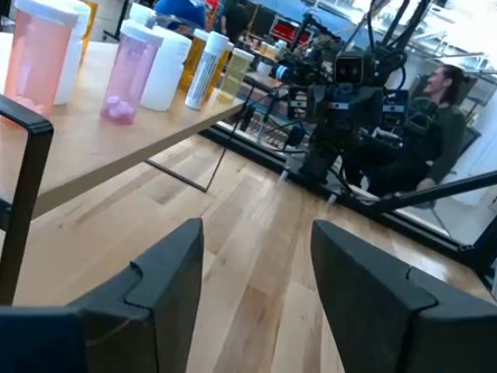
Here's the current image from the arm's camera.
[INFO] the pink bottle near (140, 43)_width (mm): 21
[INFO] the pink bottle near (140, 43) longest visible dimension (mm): 61
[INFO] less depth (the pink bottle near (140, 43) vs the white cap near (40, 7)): white cap
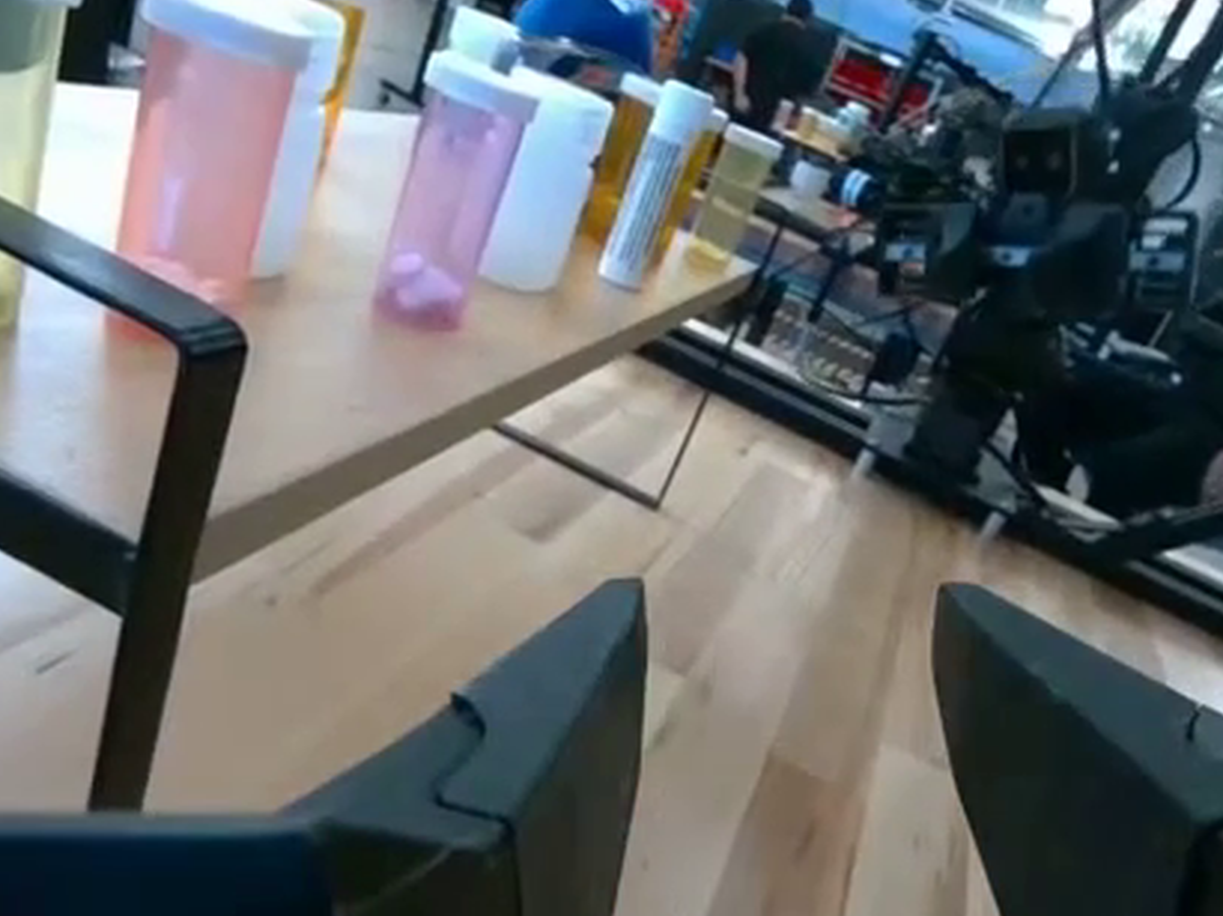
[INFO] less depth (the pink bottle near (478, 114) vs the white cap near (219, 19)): white cap
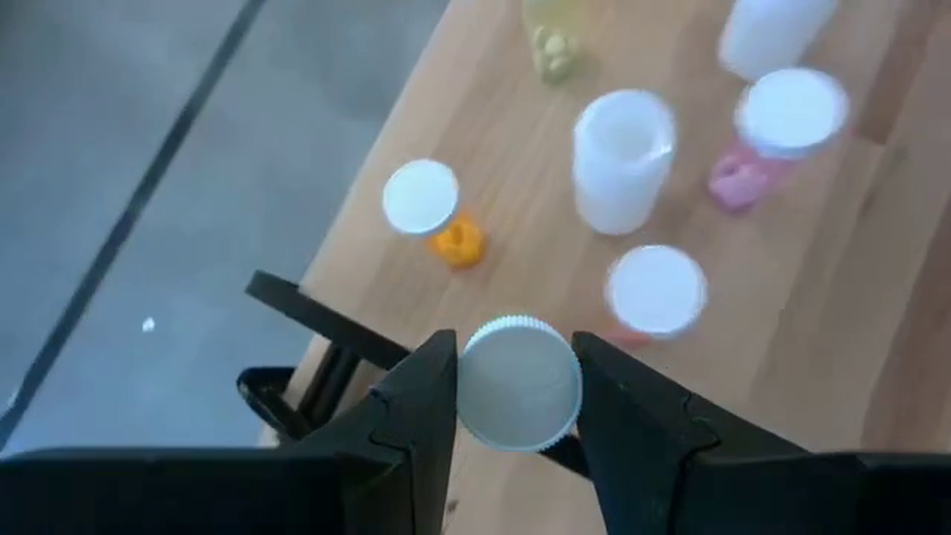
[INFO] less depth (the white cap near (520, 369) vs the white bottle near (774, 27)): white cap
